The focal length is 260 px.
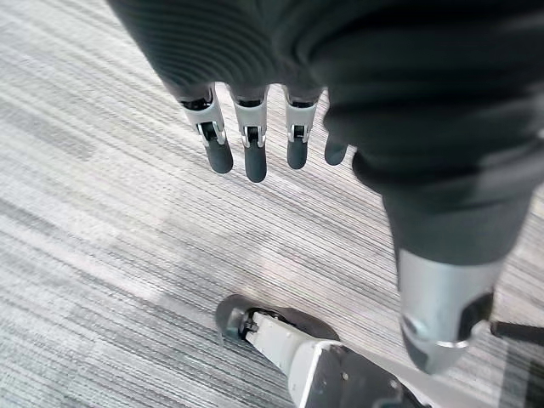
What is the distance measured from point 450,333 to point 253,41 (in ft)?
0.298

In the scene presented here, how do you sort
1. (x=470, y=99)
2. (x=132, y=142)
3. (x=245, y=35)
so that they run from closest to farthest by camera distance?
(x=470, y=99) < (x=245, y=35) < (x=132, y=142)

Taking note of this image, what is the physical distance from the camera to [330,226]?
0.456 m

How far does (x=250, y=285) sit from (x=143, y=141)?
300 mm

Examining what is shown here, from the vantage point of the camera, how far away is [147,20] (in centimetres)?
6.1

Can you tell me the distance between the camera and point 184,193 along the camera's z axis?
42.7 centimetres

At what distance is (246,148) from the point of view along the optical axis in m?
0.160

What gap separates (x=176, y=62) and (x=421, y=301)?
0.097m

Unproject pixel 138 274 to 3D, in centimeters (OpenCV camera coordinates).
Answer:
(-21.7, 9.5, 39.4)

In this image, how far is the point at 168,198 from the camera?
42.2 cm

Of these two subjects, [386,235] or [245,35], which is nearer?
[245,35]

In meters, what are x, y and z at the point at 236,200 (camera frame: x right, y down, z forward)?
(-0.072, -0.021, 0.439)

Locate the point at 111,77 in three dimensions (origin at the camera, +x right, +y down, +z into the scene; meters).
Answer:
(-0.290, -0.234, 0.443)

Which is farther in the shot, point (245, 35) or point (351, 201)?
point (351, 201)

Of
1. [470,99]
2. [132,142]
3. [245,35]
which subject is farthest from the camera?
[132,142]

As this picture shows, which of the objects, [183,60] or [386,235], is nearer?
[183,60]

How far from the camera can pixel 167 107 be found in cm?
44.9

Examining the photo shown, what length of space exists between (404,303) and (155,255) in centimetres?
40.4

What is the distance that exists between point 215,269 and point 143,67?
381mm

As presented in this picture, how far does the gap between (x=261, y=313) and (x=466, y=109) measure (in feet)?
1.264

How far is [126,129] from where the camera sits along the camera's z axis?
16.95 inches

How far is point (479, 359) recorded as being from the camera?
43.4cm

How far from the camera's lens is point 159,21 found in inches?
2.43
